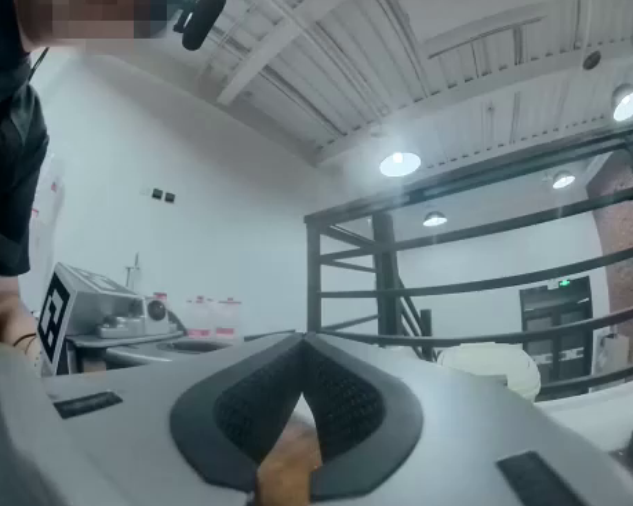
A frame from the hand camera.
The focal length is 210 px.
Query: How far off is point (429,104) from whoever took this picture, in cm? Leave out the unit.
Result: 243.9
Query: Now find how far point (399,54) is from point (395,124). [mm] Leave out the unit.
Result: 1087
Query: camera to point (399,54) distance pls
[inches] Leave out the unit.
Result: 71.7
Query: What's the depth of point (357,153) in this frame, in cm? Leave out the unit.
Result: 361.8
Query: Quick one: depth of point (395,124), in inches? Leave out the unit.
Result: 110.1
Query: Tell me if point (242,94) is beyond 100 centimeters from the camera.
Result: Yes
